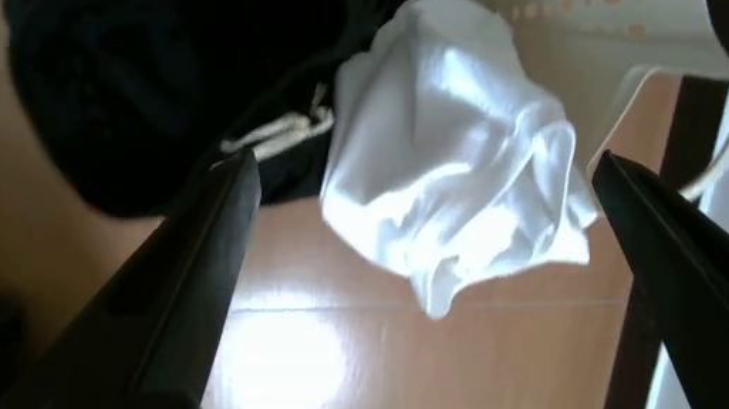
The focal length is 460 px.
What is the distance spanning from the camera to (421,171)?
0.352 meters

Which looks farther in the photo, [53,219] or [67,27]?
[53,219]

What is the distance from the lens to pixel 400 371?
2.703 ft

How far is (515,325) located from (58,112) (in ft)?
2.504

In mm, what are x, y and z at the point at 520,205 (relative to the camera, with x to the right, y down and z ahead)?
(126, 1, 361)

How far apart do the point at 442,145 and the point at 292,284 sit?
1.520 feet

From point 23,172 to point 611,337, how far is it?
102.7cm

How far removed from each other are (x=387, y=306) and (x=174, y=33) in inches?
22.79

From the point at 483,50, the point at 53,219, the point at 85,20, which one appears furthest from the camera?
the point at 53,219

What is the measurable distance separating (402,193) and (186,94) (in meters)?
0.169

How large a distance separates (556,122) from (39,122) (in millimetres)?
359

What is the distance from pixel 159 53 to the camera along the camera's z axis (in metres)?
0.312

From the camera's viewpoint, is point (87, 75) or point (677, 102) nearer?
point (87, 75)

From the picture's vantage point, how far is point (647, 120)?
735mm

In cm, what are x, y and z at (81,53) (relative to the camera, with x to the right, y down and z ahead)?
(-18.6, -10.0, 31.2)

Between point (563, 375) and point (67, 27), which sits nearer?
point (67, 27)

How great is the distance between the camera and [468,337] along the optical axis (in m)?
0.827

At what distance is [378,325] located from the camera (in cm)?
79.2

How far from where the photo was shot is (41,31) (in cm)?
30.6

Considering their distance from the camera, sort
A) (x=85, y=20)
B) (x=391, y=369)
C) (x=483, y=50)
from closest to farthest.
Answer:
(x=85, y=20), (x=483, y=50), (x=391, y=369)

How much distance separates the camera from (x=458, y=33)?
14.74 inches

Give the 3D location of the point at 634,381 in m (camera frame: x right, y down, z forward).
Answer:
(0.532, 0.349, 0.878)

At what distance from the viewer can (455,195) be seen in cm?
36.2
